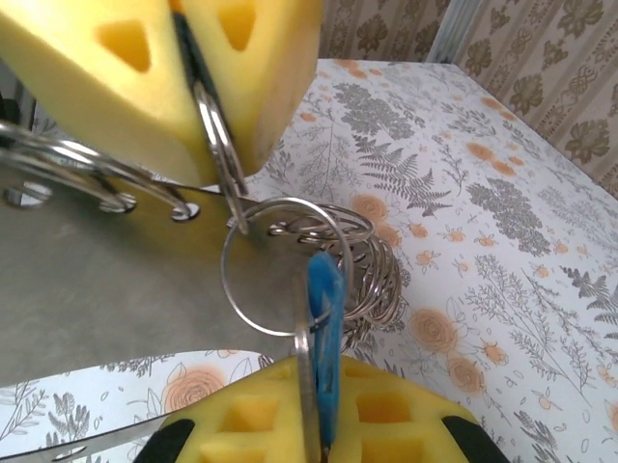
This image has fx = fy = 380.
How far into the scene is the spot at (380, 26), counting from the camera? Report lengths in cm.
73.0
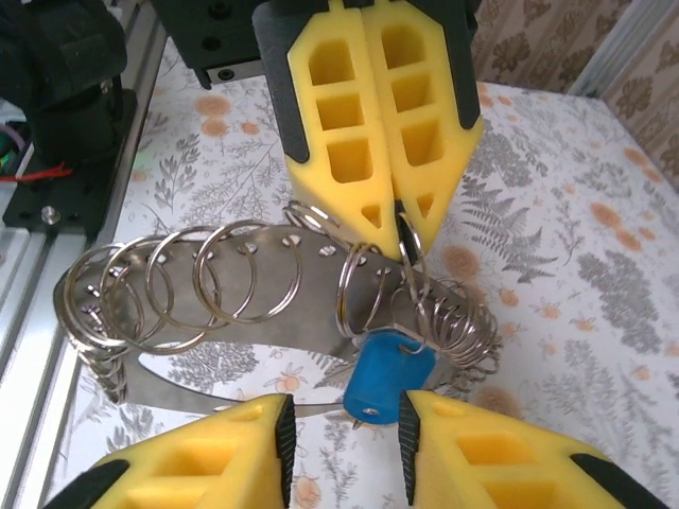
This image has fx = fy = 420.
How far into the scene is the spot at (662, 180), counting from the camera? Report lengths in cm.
59.5
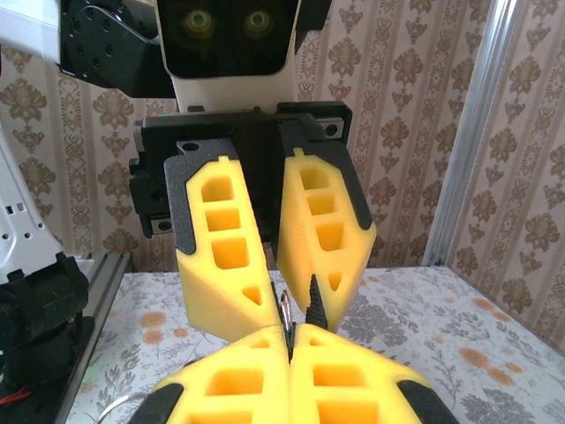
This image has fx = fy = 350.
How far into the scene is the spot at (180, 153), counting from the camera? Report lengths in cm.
13.3
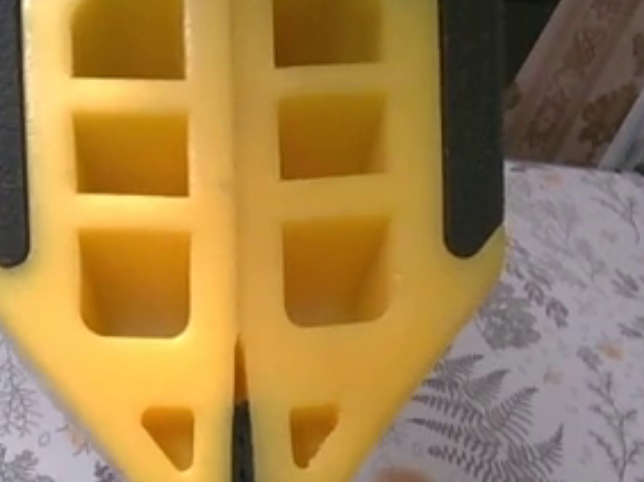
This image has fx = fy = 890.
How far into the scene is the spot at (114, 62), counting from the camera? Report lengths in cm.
8.9
